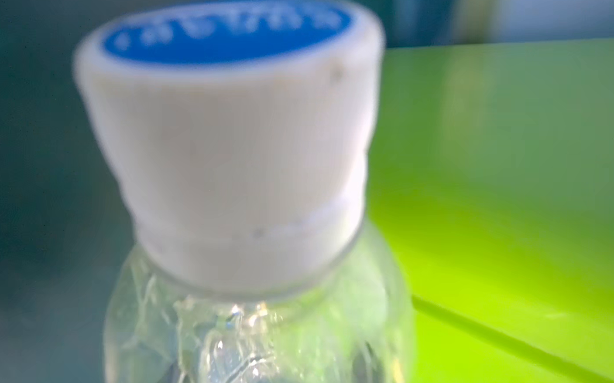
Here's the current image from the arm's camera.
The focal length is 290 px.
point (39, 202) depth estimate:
78 millimeters
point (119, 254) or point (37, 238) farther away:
point (119, 254)
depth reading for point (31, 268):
80 millimeters
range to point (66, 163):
83 millimeters
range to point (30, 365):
86 millimeters
